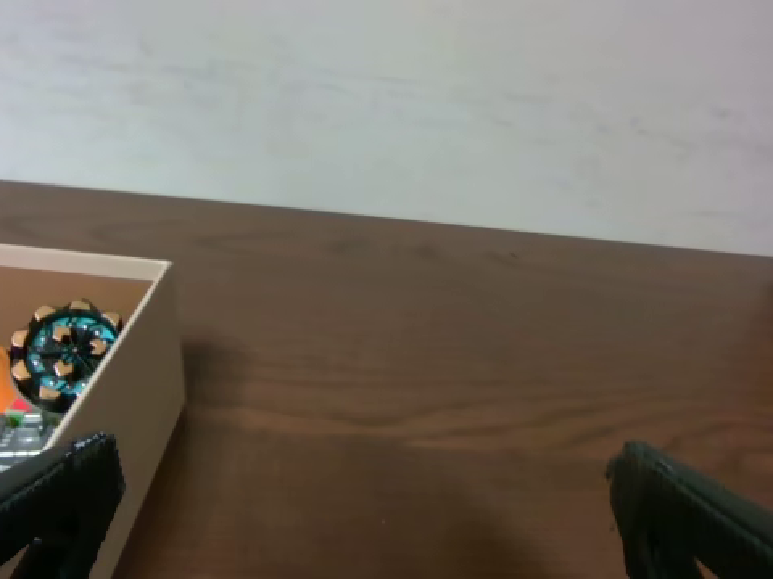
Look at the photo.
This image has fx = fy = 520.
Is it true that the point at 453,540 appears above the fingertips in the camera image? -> No.
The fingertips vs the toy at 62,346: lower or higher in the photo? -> Lower.
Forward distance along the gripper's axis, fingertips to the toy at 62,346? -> 11.9 cm.
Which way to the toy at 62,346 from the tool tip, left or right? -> Left.
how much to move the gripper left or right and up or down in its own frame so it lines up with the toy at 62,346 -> 12.8 cm left, then 4.4 cm down.
